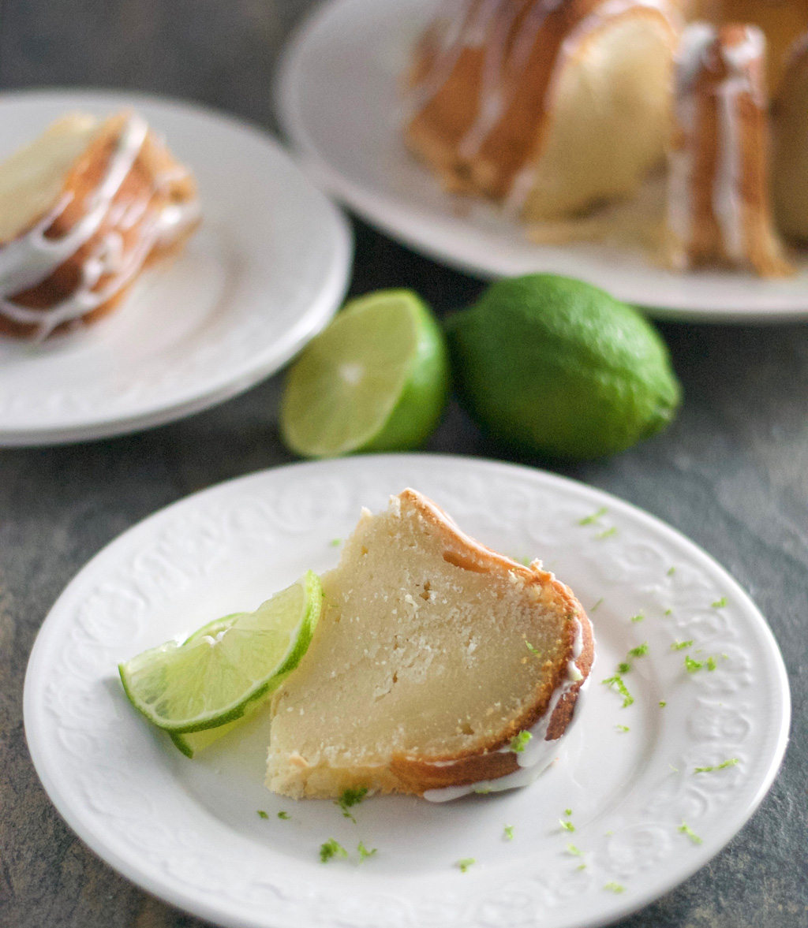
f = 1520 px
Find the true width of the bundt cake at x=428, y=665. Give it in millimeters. 68mm, roughly.
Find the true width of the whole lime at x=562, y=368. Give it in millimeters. 51mm, roughly.
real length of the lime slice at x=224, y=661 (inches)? About 1.9in.
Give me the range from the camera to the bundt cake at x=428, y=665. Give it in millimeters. Approximately 354mm.
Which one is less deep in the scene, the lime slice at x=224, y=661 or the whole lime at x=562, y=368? The lime slice is closest.
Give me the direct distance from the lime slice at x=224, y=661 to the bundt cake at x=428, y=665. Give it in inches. Just about 1.9in.
